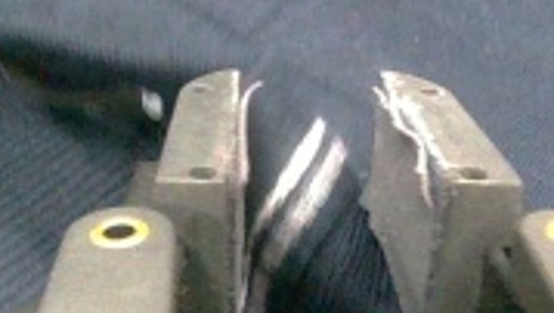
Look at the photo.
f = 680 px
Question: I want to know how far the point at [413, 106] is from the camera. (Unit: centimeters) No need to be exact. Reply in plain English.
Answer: From where the picture was taken, the point at [413, 106] is about 10cm away.

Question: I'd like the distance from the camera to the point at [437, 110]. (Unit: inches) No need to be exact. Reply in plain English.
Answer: The point at [437, 110] sits 4in from the camera.

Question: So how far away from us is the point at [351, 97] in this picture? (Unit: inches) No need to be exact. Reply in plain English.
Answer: Seen from the camera, the point at [351, 97] lies at a depth of 8in.

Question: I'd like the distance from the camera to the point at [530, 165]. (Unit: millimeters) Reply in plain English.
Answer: The range from the camera to the point at [530, 165] is 183mm.

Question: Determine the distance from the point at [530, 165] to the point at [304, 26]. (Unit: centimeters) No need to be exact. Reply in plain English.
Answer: As the crow flies, the point at [530, 165] to the point at [304, 26] is 8cm.

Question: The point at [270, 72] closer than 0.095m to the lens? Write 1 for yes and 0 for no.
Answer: 0

